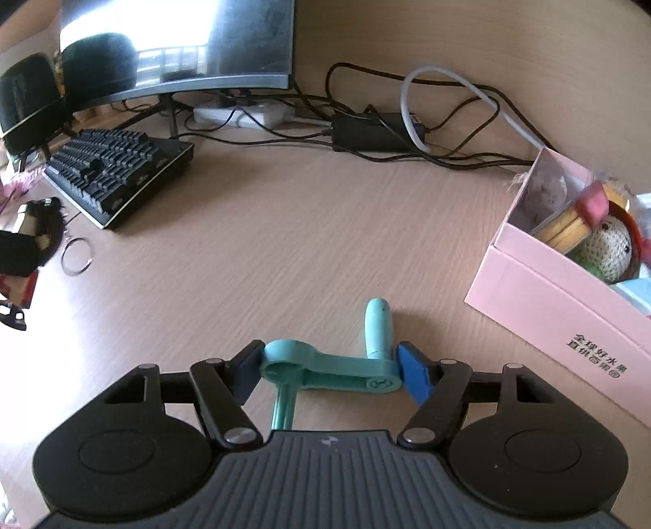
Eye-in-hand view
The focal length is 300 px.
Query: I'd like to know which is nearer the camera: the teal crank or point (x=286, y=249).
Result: teal crank
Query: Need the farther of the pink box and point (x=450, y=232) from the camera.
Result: point (x=450, y=232)
